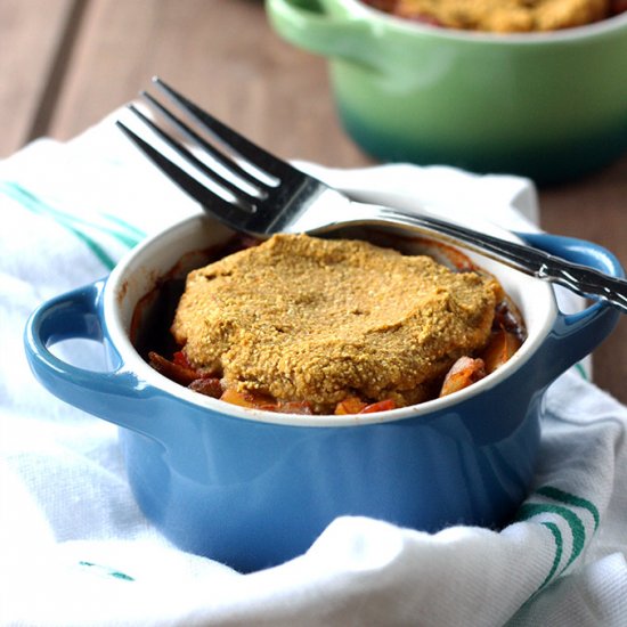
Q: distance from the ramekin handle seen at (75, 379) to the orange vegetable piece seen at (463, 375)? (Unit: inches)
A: 3.4
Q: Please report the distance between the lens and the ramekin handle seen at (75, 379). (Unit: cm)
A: 41.0
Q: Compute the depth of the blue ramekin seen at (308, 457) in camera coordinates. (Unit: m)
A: 0.397
